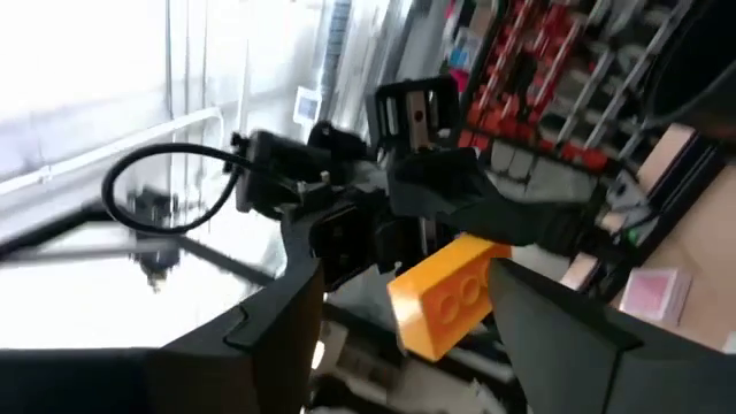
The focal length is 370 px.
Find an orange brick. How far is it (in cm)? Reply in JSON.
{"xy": [438, 293], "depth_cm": 15.1}
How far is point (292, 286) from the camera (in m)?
0.08
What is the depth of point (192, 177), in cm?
302.4
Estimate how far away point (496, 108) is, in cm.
209.8
